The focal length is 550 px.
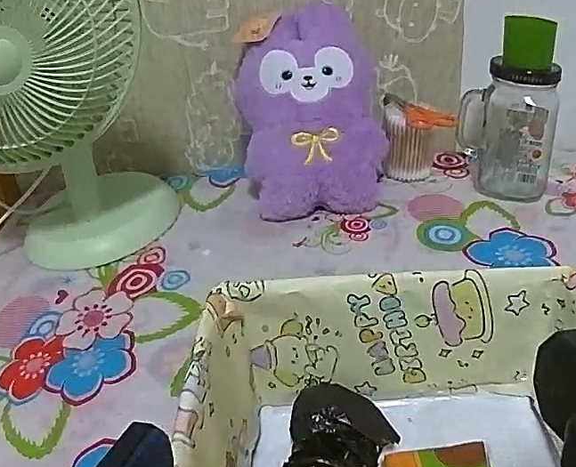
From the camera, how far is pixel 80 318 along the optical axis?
1.403ft

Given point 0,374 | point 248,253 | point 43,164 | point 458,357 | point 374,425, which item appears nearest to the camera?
point 374,425

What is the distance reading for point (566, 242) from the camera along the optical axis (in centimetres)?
45.4

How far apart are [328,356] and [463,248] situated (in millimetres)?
221

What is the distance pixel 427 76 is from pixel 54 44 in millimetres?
415

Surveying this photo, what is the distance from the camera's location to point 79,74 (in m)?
0.380

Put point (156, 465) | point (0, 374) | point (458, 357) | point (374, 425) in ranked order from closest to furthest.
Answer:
point (156, 465) < point (374, 425) < point (458, 357) < point (0, 374)

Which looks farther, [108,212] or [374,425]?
[108,212]

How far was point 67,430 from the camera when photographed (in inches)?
12.82

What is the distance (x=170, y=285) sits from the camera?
455 mm

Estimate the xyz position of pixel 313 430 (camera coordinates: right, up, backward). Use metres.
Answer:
(0.011, -0.097, -0.257)

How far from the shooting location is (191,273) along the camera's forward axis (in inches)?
18.42

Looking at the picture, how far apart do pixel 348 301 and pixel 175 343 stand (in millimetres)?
171

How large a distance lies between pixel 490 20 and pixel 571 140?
203 millimetres

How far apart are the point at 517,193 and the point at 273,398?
13.62 inches

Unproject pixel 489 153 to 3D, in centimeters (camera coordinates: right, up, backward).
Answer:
(19.6, 8.1, -51.1)

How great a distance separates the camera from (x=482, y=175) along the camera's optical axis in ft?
1.744

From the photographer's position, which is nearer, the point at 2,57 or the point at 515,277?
the point at 515,277

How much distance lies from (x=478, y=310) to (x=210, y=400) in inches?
5.68

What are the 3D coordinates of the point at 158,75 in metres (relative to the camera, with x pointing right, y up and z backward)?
(-0.151, 0.178, -0.592)

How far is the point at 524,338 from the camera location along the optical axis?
0.917 feet

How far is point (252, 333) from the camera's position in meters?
0.287

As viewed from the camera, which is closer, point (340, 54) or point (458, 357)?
point (458, 357)
